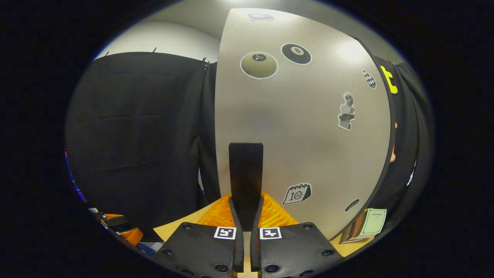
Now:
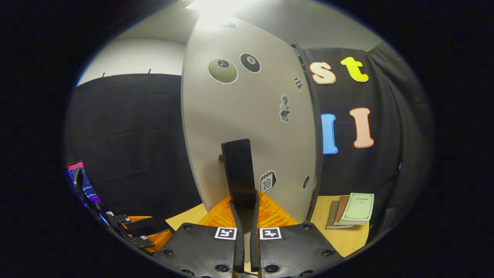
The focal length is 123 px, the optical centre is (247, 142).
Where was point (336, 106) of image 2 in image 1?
hidden
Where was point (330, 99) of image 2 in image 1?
hidden
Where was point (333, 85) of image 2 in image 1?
hidden
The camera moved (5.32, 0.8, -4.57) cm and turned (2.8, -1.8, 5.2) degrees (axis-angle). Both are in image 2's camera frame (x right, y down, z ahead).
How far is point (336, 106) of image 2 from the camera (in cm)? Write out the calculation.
Match in image 1: hidden, so can't triangulate
Estimated depth ≈ 61.8 cm
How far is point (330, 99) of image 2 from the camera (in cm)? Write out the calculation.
Match in image 1: hidden, so can't triangulate
Estimated depth ≈ 63.1 cm
